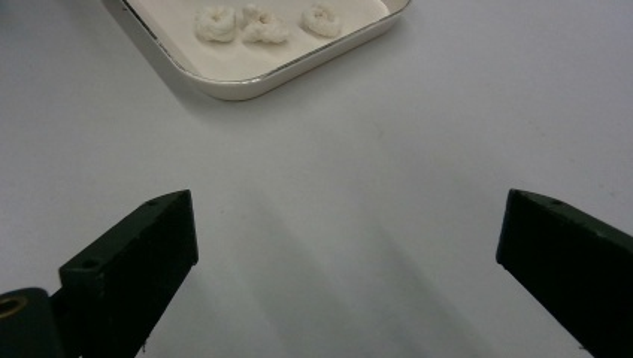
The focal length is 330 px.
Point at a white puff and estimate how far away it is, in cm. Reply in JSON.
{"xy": [214, 26], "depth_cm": 16.8}
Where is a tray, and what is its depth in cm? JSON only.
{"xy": [236, 70], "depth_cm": 16.9}
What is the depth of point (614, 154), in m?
0.173
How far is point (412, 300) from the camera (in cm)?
12.3
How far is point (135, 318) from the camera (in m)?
0.064
